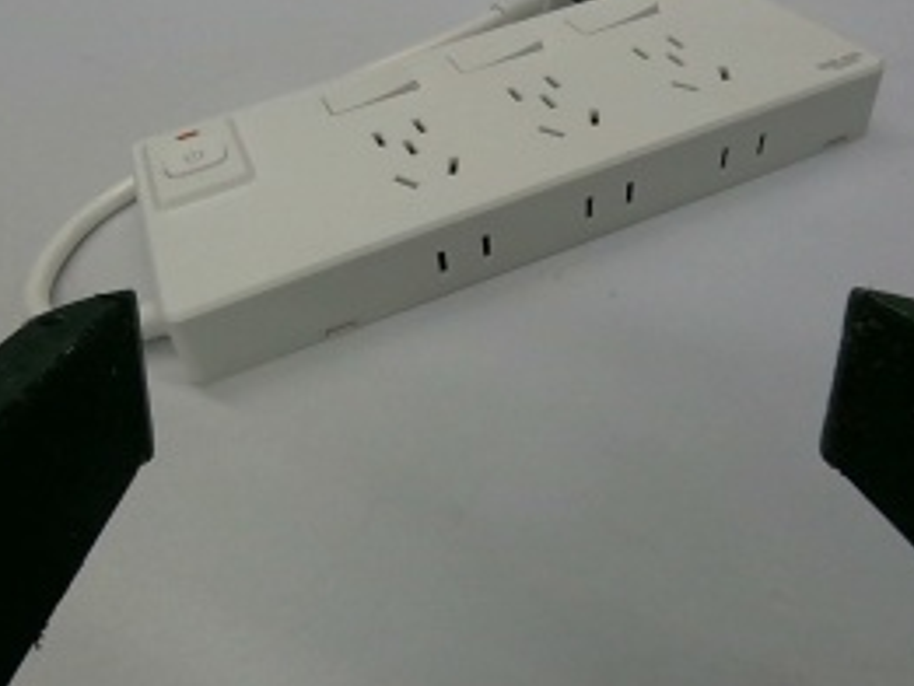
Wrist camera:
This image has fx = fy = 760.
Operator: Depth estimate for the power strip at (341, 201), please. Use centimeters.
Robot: ~20.2 centimeters
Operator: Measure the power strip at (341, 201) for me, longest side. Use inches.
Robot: ~8.2 inches
